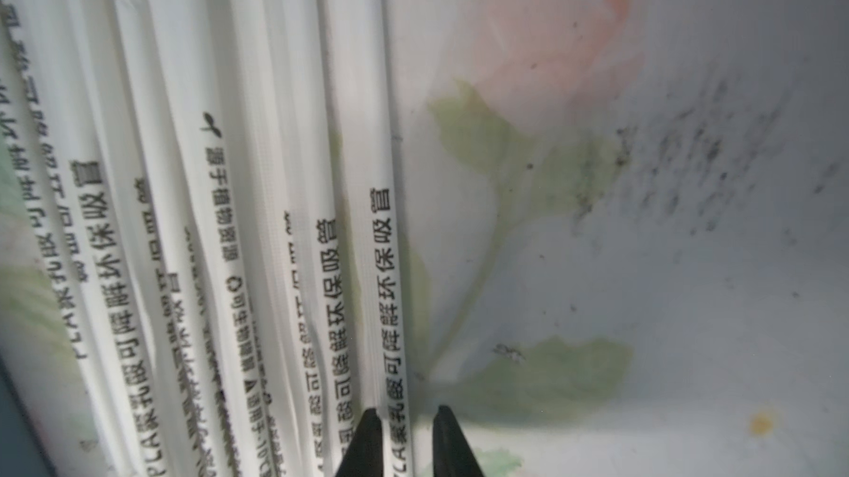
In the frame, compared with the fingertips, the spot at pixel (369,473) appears lower.
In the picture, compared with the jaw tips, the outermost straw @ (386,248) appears higher.
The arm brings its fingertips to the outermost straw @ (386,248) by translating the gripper 0 cm left, 4 cm up and 2 cm forward.
